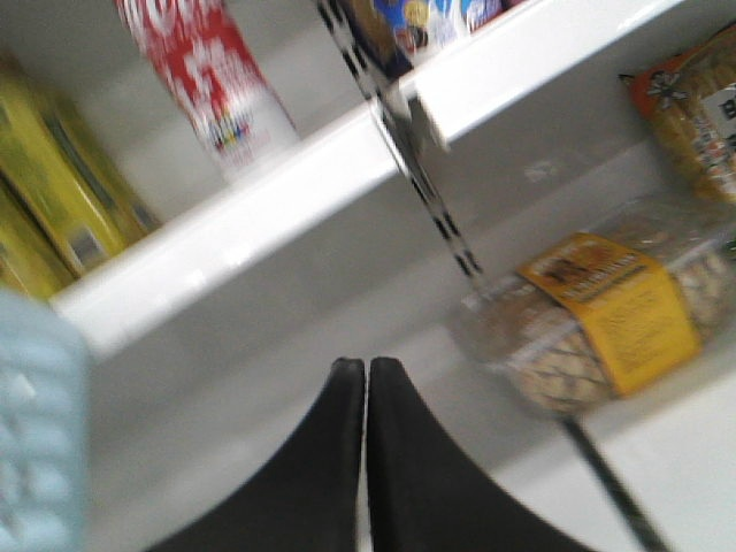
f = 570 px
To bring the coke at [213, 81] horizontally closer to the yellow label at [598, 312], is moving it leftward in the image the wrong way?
yes
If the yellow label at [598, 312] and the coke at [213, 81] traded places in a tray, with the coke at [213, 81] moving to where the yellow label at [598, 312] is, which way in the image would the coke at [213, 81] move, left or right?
right
